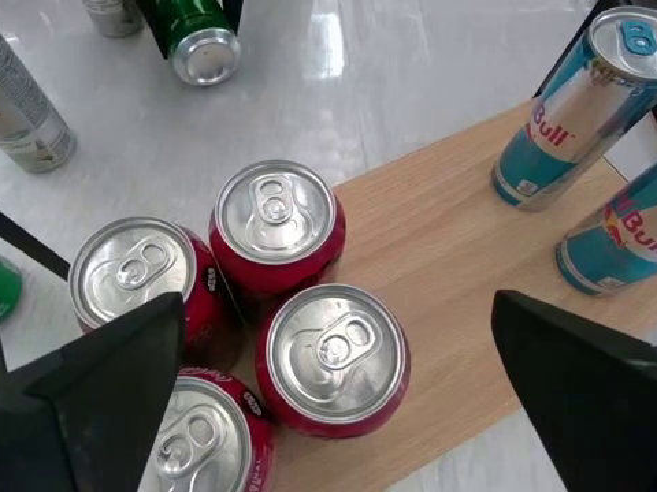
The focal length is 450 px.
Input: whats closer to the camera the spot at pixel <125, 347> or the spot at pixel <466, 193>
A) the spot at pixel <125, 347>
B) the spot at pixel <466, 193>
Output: A)
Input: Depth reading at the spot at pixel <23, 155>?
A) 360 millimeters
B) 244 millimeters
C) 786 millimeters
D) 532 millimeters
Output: A)
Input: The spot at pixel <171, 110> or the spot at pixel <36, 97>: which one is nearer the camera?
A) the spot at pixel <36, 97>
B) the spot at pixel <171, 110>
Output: A)
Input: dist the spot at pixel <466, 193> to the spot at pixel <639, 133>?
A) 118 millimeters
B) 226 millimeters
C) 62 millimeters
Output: B)
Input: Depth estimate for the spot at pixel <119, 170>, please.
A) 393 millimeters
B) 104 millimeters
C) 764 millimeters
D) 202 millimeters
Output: A)
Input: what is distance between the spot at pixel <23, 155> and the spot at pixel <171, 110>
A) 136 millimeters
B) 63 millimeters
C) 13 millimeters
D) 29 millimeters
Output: A)
